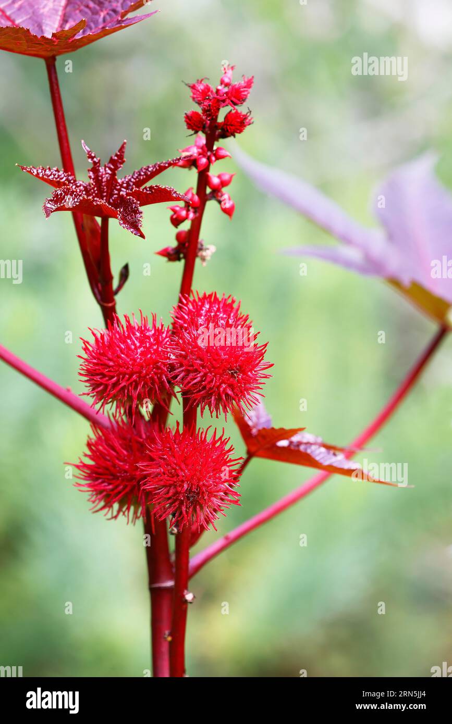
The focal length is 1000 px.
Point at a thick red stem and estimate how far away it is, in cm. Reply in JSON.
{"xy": [180, 578], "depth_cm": 25.2}
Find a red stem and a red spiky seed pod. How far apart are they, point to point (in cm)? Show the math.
Red stem: at (160, 419), depth ~ 25.1 cm
Red spiky seed pod: at (217, 354), depth ~ 22.9 cm
Difference in the image plane ~ 2.2 cm
Depth difference = 25.1 - 22.9 = 2.2 cm
Distance = sqrt(difference in the image plane**2 + depth difference**2) = sqrt(2.2**2 + 2.2**2) = 3.1 cm
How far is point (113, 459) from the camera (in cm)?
25.0
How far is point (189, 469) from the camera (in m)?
0.235
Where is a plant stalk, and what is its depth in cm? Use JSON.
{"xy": [160, 594], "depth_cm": 27.3}
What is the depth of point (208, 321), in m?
0.232
